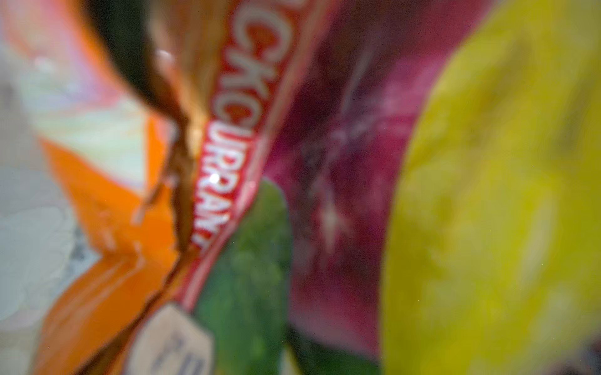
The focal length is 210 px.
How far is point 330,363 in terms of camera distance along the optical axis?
63mm

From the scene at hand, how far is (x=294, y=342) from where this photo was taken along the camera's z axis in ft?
0.224

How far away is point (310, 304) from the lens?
0.070 m

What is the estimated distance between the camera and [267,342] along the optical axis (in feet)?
0.200

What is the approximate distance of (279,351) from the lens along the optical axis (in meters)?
0.063

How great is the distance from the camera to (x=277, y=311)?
6.7 centimetres

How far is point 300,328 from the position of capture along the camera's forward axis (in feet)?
0.231
